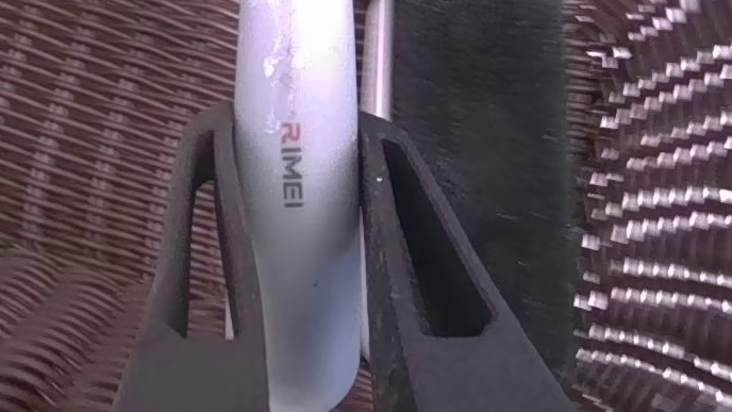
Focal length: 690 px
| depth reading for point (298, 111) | 5.7 inches |
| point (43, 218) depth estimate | 8.7 inches |
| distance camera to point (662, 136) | 9.3 inches |
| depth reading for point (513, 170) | 8.4 inches |
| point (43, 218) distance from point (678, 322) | 7.9 inches |
